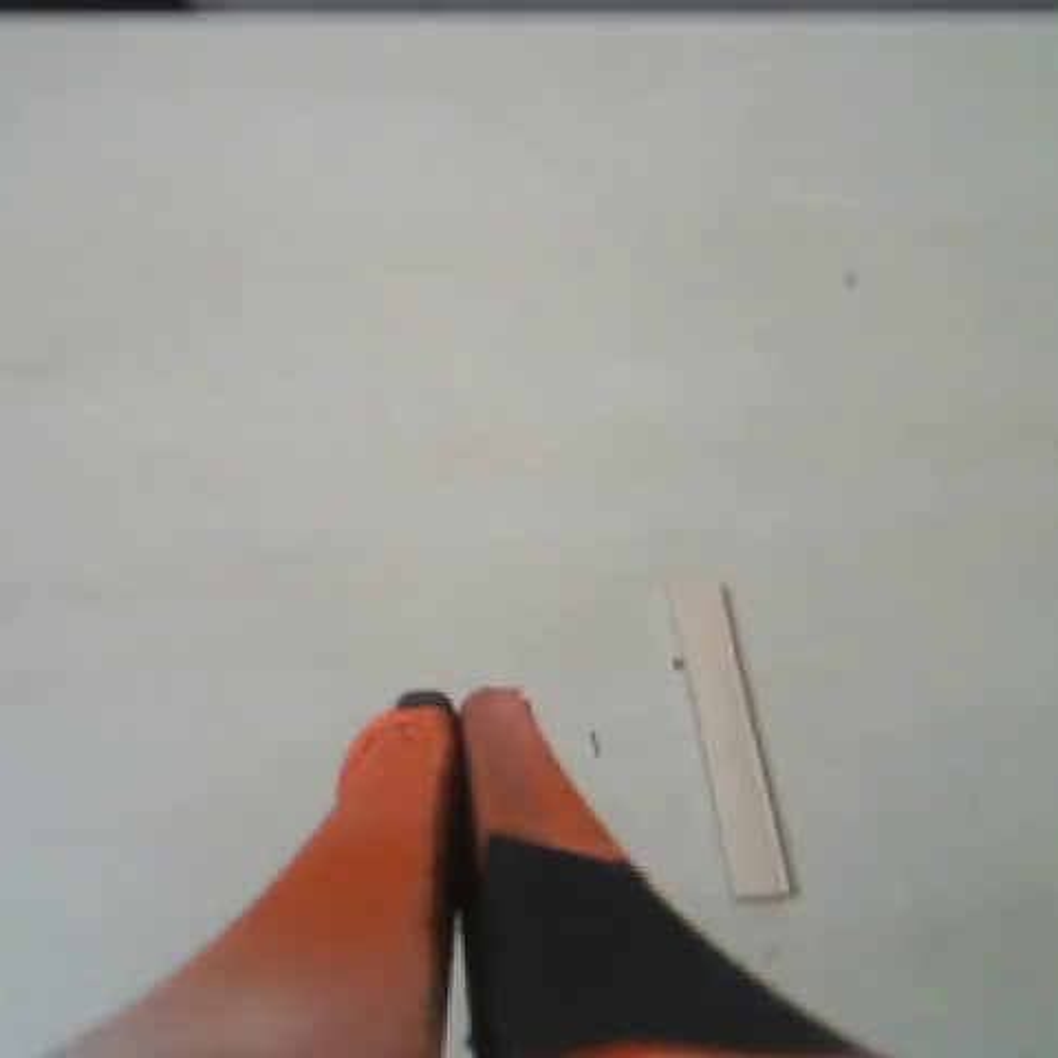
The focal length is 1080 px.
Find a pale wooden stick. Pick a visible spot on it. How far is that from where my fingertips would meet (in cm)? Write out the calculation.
Where the fingertips would meet: at (465, 769), depth ≈ 12.0 cm
Pale wooden stick: at (746, 810), depth ≈ 35.6 cm
Forward = object depth − fingertip depth = 35.6 − 12.0 = 23.6 cm
Right of the fingertips ≈ 9.5 cm
Down from the fingertips ≈ 7.6 cm
Distance = √(forward² + right² + down²) = √(23.6² + 9.5² + 7.6²) = 26.6 cm
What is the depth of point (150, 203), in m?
0.471
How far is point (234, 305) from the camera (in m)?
0.447
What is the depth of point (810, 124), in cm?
53.5
